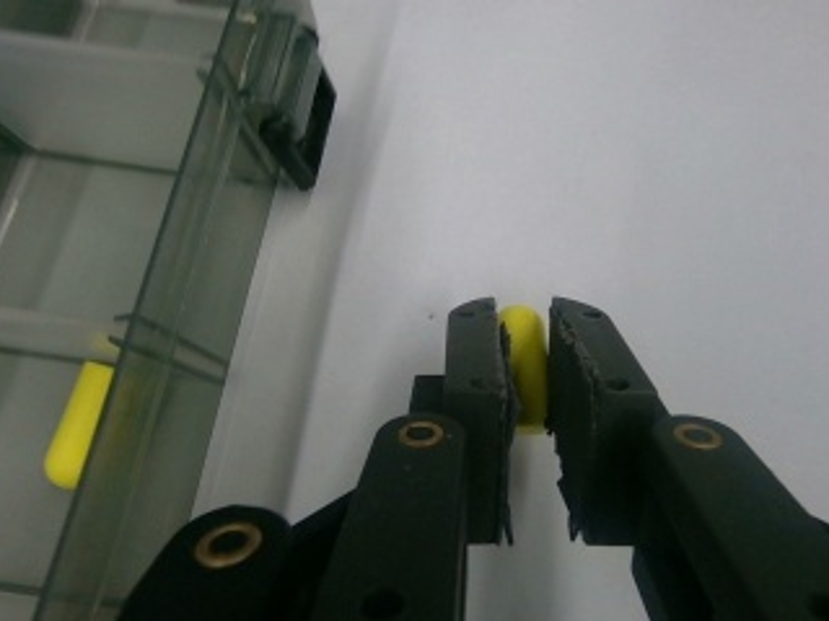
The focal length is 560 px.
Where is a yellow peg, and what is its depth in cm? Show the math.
Pixel: (522, 350)
Edge pixels: (520, 306), (541, 432)
Apparent span = √((541 - 520)² + (432 - 306)²) = 128 px
True span ≈ 2.1 cm
Depth = focal length · true span / apparent span = 560 · 2.1 / 128 = 9.2 cm
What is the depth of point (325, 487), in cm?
12.1
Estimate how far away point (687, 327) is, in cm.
13.3
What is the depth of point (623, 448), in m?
0.07
